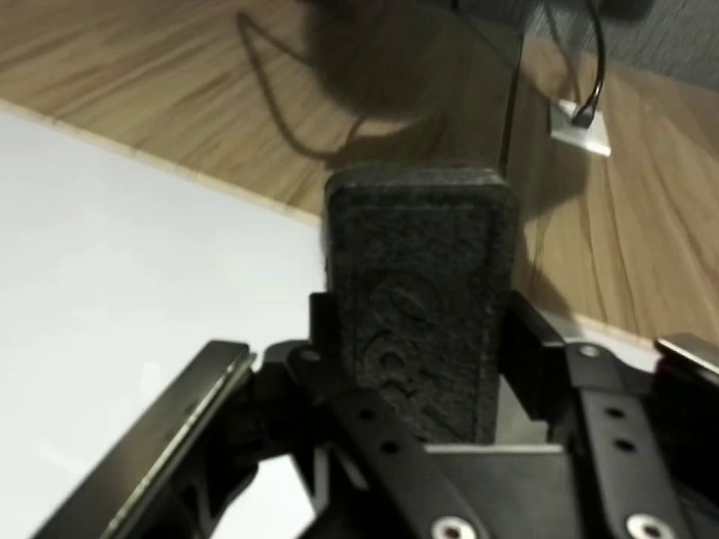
Prompt: Need the closer of the dark rectangular eraser block near (420, 257) and point (642, 189) to the camera. Answer in JSON.
Response: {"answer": "dark rectangular eraser block near (420, 257)"}

Prompt: Between point (279, 151) and point (422, 354), what's closest to the camera? Answer in JSON.
Response: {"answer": "point (422, 354)"}

Prompt: So how far away from us is point (705, 366) in this picture in cm? Answer in JSON.
Response: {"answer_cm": 12.1}

Prompt: distance camera point (395, 332)
Answer in cm. Answer in JSON.
Response: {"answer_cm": 16.1}

Prompt: which is nearer, point (361, 367) or point (340, 102)
Answer in JSON.
Response: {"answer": "point (361, 367)"}

Prompt: How far apart, point to point, are the dark rectangular eraser block near (420, 257) and point (361, 367) in cm? Answer in JSON.
Response: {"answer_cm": 3.7}

